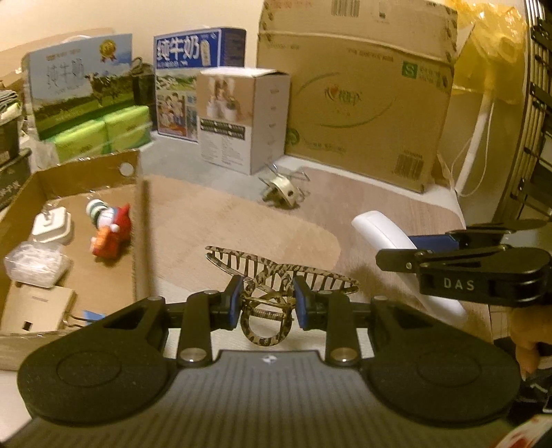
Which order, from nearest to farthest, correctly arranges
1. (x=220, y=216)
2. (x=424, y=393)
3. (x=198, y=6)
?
(x=424, y=393)
(x=220, y=216)
(x=198, y=6)

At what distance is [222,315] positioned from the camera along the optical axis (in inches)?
4.00

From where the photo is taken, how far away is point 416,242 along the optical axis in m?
0.211

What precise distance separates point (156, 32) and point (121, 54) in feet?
3.506

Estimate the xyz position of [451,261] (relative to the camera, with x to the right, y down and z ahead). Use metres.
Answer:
(0.116, 0.028, 0.132)

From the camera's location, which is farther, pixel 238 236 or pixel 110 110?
pixel 110 110

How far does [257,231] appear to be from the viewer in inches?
13.27

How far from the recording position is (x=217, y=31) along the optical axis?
0.416 m

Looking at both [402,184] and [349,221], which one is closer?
[349,221]

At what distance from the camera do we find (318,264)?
296 mm

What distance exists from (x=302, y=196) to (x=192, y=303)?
34.2 centimetres

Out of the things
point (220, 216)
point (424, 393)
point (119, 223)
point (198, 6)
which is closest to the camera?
point (424, 393)

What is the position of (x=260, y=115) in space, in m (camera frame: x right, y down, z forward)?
(-0.014, -0.178, 0.421)

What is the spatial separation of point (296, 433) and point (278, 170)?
0.470 meters

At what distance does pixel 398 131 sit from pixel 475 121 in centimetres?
59.6

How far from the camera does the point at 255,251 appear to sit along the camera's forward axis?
307mm

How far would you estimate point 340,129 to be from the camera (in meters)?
0.478

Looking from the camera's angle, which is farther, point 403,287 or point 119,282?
point 403,287

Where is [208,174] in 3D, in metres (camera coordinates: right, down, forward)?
(-0.111, -0.080, 0.458)

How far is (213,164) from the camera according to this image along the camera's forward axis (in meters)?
0.496

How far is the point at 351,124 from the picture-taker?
46.2 centimetres

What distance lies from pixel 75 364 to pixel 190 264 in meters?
0.239

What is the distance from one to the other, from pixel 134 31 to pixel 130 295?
1.784 metres
